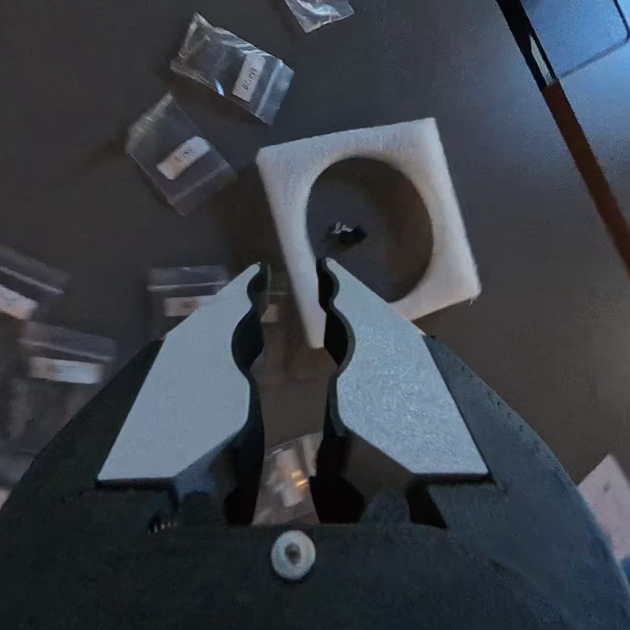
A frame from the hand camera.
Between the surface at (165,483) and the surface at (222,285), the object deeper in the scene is the surface at (222,285).
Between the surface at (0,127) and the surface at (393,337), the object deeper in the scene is the surface at (0,127).
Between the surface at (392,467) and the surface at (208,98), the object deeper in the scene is the surface at (208,98).
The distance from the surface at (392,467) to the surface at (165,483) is 39 mm.
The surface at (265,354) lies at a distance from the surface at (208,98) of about 152 mm.
